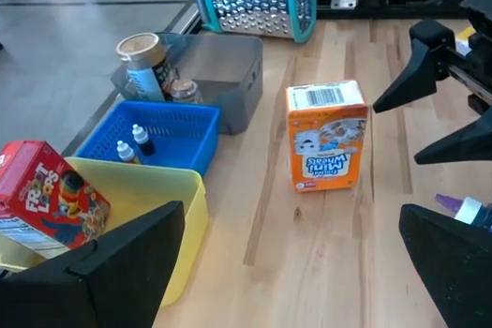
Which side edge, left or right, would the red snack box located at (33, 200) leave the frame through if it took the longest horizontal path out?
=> right
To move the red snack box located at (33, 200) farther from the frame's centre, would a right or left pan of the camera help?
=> right
